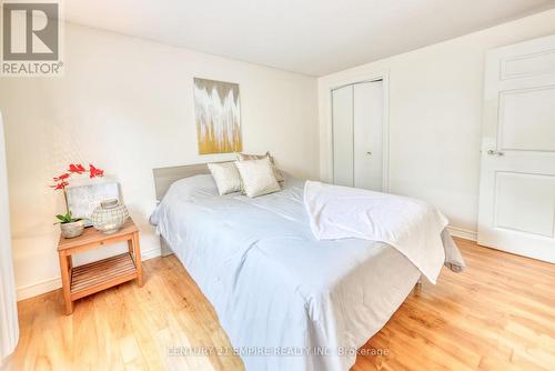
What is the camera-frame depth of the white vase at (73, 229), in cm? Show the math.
Opposite edges: (60, 232), (84, 227)
Real span parallel to the image plane ≈ 18.1 cm
Span in the image = √((84 - 60)² + (232 - 227)²) = 25 px
Focal length ≈ 250 px
Depth = focal length × real span / span in the image = 250 × 18.1 / 25 = 181.0 cm
